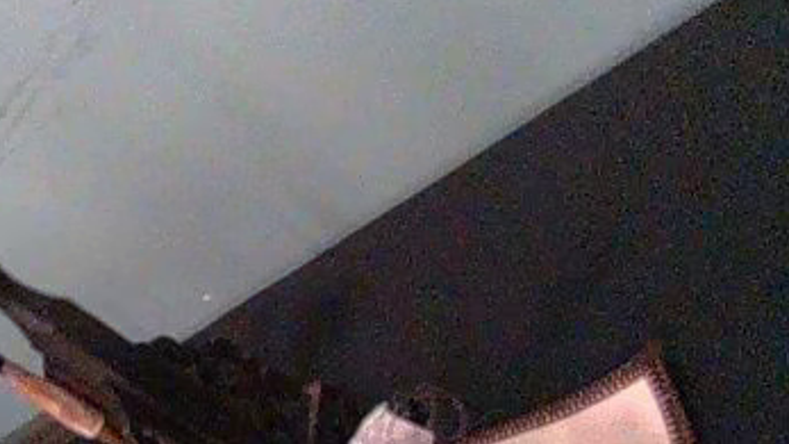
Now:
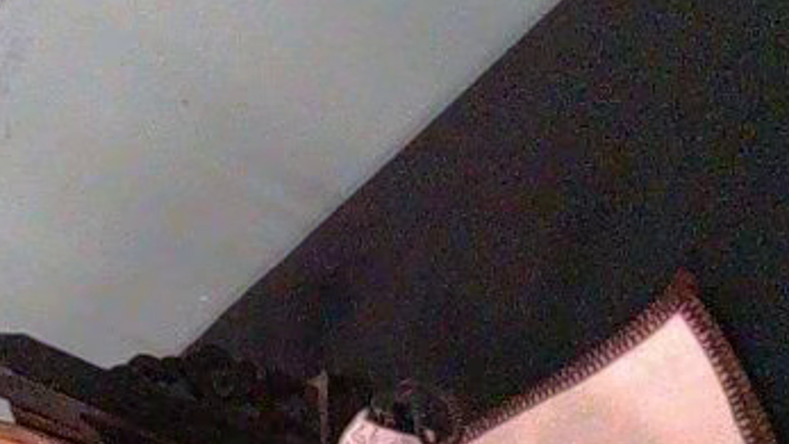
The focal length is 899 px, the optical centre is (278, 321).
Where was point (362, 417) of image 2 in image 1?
[382, 408]
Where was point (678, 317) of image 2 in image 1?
[643, 380]
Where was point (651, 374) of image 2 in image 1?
[613, 425]
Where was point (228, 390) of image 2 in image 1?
[233, 382]
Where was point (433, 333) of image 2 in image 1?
[422, 362]
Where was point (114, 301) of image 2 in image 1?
[123, 286]
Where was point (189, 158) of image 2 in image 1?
[222, 166]
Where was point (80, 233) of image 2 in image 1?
[105, 217]
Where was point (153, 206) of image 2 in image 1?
[179, 204]
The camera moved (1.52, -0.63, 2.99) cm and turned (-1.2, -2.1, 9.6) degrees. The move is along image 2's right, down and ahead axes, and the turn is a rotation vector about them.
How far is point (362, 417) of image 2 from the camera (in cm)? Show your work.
In image 1: (382, 408)
Lens distortion: small
With the camera's turn undone = (382, 408) rotated by (1.2, 2.1, -9.6) degrees = (427, 368)
Shift in x = 427 - 362 = 65 px
Pixels from centre = 427 - 278 = 149 px
Depth = (focal length * move right - pixels from centre * move ahead) / shift = (899 * 1.52 - 149 * 2.99) / 65 = (1366.48 - 445.51) / 65 = 920.97 / 65 = 14.2 cm
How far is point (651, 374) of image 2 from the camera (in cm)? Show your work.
In image 1: (613, 425)
Lens distortion: small
With the camera's turn undone = (613, 425) rotated by (1.2, 2.1, -9.6) degrees = (662, 347)
Shift in y = 347 - 374 = -27 px
Pixels from centre = 347 - 321 = 26 px
Depth = (focal length * move down - pixels from centre * move ahead) / shift = (899 * (-0.63) - 26 * 2.99) / (-27) = (-566.37 - 77.74) / (-27) = -644.11 / (-27) = 23.9 cm
